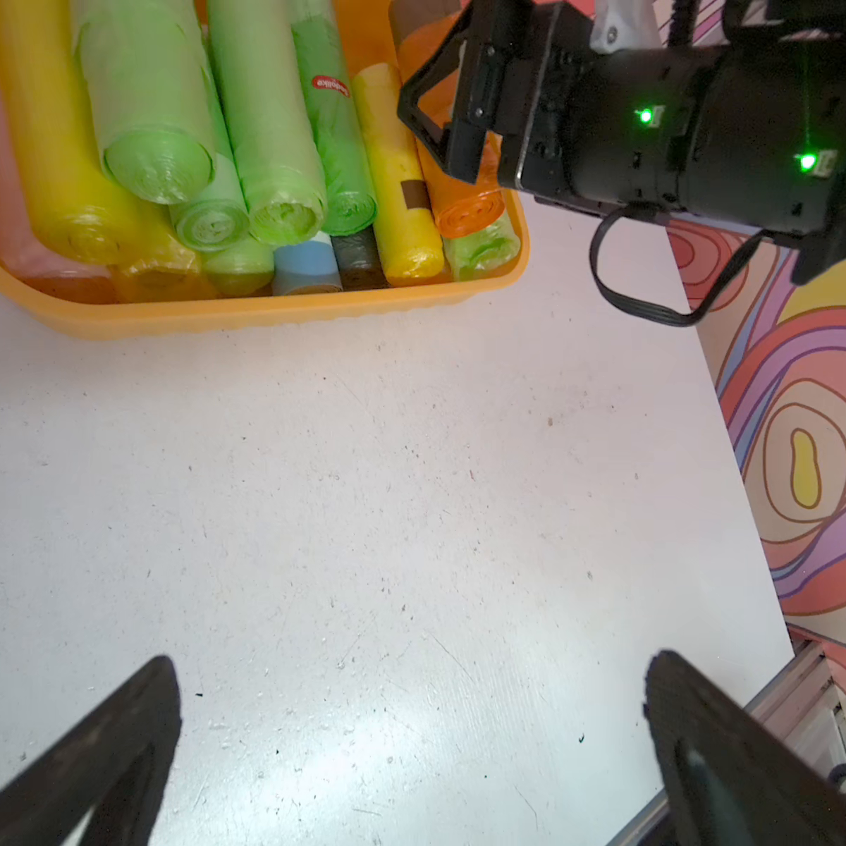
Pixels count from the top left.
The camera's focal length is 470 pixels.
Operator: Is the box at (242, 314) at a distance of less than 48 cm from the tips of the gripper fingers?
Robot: yes
